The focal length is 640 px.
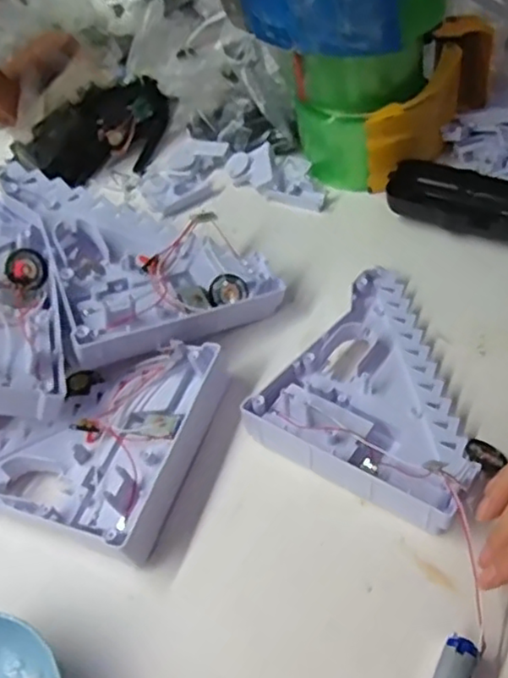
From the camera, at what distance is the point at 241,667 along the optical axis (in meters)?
0.304

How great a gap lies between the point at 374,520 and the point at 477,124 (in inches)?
14.07

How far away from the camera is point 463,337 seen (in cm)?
42.2

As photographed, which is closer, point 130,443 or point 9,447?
point 130,443

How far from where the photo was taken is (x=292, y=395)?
0.387m

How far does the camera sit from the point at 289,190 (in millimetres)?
535

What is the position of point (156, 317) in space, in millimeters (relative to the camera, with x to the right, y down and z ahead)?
(-57, -10, 423)

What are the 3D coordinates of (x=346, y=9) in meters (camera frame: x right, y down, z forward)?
(0.063, -0.207, 0.430)

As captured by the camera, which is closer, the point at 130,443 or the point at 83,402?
the point at 130,443

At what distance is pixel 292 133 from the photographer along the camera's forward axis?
0.559 meters

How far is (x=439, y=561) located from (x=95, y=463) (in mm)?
203

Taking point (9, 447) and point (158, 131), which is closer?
point (9, 447)

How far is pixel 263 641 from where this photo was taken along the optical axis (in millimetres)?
311

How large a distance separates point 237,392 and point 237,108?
26.9 cm

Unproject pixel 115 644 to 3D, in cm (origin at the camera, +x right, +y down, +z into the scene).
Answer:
(-6.8, 15.6, 33.0)

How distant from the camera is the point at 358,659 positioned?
0.988ft

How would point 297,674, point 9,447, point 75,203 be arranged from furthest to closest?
point 75,203 > point 9,447 > point 297,674

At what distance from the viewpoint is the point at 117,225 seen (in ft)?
1.539

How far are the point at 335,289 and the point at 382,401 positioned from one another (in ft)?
0.361

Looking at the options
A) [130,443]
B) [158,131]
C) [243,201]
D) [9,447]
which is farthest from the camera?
[158,131]

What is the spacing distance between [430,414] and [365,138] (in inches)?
9.10

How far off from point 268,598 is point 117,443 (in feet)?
0.410

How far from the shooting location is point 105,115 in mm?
571
